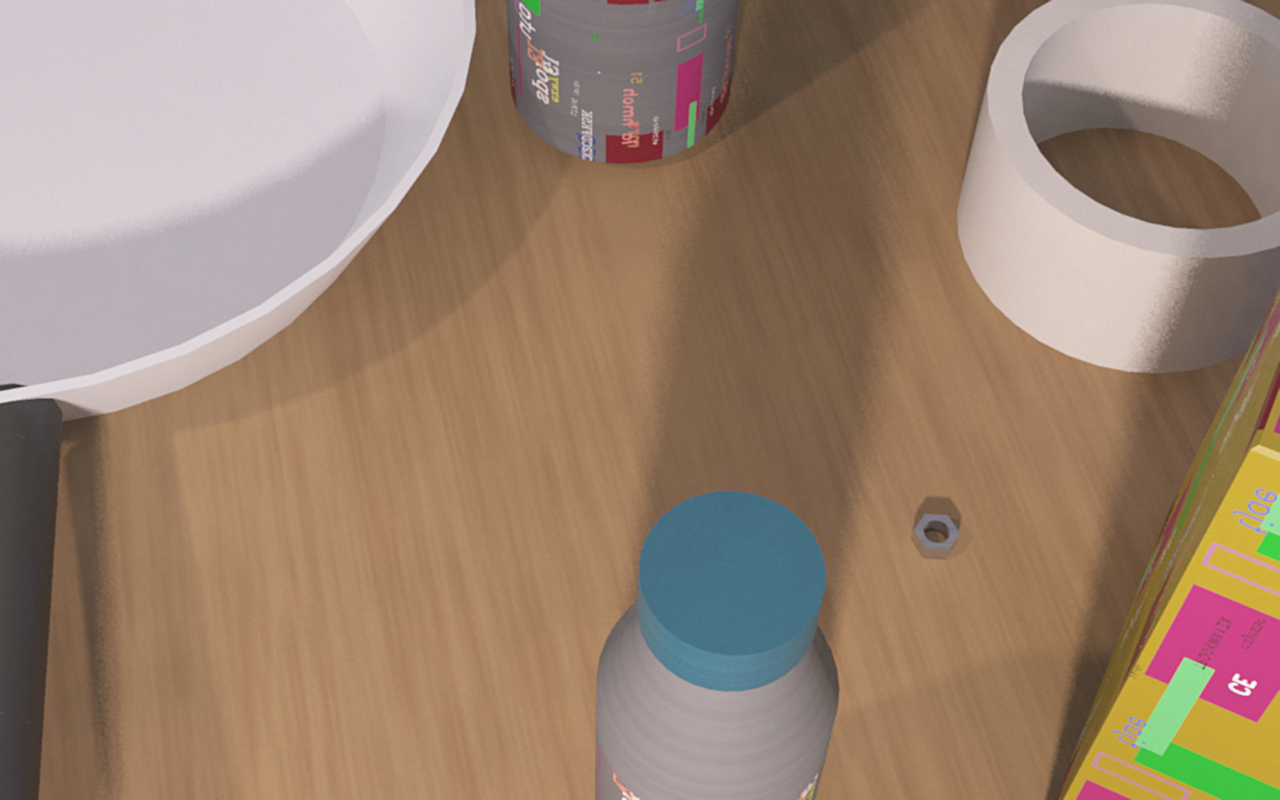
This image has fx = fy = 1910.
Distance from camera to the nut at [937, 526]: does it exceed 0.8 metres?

No

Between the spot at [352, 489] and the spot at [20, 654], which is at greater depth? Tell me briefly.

The more distant is the spot at [352, 489].

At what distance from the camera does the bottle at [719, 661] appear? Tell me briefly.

Its depth is about 0.300 metres.

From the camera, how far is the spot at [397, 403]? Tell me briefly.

It's 0.483 metres away.

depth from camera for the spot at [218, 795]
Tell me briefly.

I'd estimate 0.424 metres.

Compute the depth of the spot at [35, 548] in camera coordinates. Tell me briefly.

0.403 metres.

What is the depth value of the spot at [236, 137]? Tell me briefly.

The depth is 0.526 metres.

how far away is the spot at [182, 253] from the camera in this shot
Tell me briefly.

It's roughly 0.503 metres from the lens.

